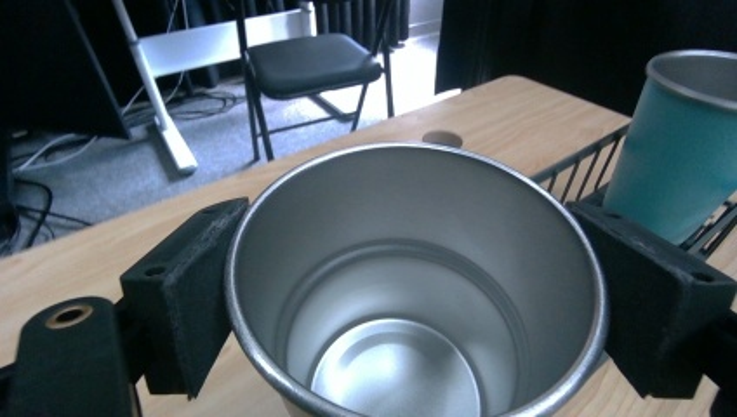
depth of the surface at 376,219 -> The surface at 376,219 sits about 10.5 cm away.
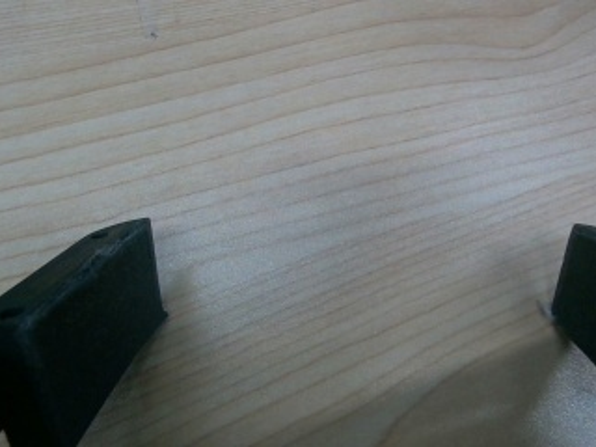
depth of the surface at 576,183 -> The surface at 576,183 sits about 11.2 cm away.
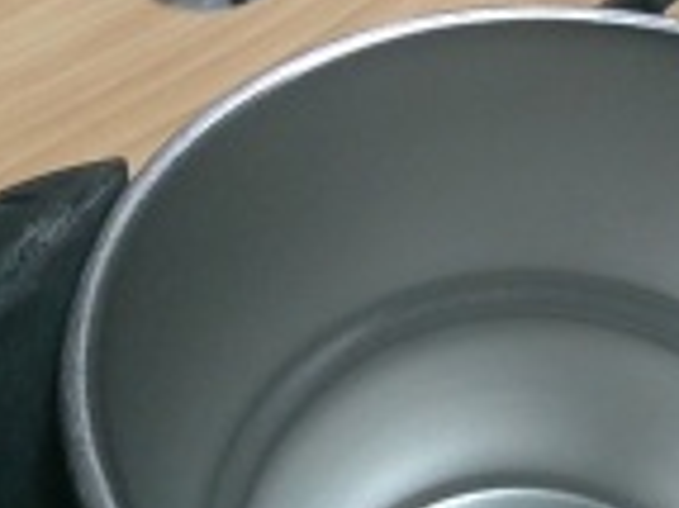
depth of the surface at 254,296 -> The surface at 254,296 sits about 9.7 cm away.
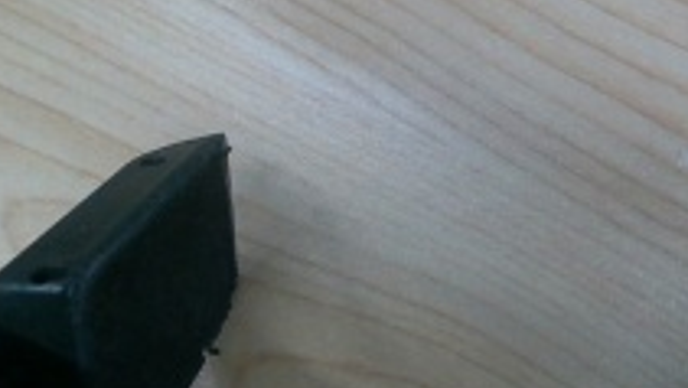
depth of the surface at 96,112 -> The surface at 96,112 sits about 12.2 cm away.
